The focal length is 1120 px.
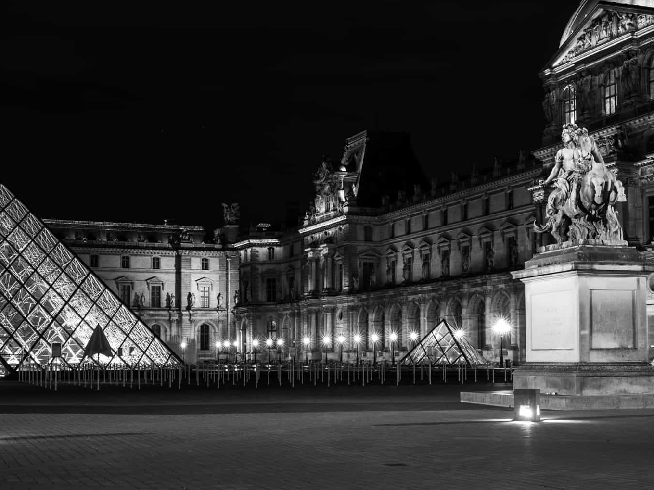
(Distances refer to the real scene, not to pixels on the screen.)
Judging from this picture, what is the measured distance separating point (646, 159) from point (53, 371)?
2872cm

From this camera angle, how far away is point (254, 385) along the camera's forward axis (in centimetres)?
3686

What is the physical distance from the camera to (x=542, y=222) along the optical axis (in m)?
55.8

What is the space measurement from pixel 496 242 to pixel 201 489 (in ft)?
204

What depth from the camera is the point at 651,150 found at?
165ft

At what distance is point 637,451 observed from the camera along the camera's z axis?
39.0 feet

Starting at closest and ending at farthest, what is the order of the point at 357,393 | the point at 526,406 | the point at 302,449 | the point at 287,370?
the point at 302,449, the point at 526,406, the point at 357,393, the point at 287,370

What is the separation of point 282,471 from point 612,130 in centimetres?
4500

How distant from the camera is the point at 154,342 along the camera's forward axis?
51192 mm

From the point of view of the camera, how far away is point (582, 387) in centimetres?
1883

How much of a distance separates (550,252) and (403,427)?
5606 millimetres

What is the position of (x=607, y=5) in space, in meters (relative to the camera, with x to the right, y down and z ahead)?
(13.05, -11.18, 52.39)

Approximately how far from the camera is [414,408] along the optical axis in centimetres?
2072

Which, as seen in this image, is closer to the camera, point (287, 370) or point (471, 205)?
point (287, 370)

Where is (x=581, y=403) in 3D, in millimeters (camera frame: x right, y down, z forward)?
(4127, 2572, 18201)

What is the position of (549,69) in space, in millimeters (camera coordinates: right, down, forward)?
(11510, -9066, 58182)

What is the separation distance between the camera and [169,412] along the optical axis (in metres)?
20.1

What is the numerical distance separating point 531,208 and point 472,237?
7729 millimetres

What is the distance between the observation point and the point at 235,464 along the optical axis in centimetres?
1105

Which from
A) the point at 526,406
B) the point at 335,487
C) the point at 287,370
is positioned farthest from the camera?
the point at 287,370

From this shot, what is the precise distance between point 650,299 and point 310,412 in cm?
3258

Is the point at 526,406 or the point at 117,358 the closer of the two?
the point at 526,406

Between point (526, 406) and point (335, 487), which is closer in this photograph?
point (335, 487)
